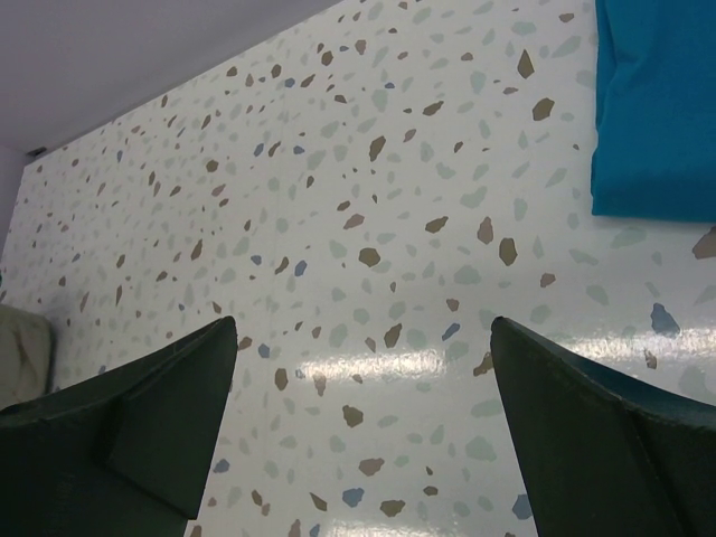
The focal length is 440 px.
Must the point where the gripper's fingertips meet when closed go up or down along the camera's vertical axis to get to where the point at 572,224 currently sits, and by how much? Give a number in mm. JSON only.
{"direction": "up", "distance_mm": 52}

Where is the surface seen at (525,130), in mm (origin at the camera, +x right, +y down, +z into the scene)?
(119, -109, 329)

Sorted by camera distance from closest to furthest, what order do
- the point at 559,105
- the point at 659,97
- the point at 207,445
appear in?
1. the point at 207,445
2. the point at 659,97
3. the point at 559,105

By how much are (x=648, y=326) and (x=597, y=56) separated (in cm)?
18.5

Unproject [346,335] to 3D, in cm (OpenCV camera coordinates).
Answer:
(-1.7, 4.9, 35.9)

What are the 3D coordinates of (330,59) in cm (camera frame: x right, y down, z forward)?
(-3.8, -22.4, 45.4)

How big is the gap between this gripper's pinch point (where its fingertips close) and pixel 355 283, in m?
0.219

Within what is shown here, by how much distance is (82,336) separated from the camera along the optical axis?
54.5cm

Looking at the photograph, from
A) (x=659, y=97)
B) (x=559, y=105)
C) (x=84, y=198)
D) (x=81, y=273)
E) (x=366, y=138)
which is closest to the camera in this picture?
(x=659, y=97)

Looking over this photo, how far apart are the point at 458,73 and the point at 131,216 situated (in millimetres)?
434

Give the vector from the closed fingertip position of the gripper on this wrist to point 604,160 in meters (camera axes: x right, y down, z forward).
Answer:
(0.138, -0.084, 0.101)

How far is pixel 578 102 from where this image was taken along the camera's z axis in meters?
0.314

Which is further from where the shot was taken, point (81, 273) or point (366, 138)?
point (81, 273)

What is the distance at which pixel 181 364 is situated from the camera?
0.344 feet

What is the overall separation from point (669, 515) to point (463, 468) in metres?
0.242

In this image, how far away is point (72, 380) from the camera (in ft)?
1.741

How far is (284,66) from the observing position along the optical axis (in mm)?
489

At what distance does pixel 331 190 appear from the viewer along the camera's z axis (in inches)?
16.02

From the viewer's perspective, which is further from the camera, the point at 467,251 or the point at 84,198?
the point at 84,198

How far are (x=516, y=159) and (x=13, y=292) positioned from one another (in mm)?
744

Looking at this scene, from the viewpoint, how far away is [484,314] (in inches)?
12.14

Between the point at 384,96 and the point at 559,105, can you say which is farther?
the point at 384,96

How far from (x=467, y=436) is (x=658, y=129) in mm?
220

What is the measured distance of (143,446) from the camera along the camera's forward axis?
0.088 meters

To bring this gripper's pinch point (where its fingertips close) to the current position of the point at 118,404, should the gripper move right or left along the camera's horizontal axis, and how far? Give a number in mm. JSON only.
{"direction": "left", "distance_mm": 43}

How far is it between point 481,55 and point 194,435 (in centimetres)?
36.7

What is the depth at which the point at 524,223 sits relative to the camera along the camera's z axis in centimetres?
31.2
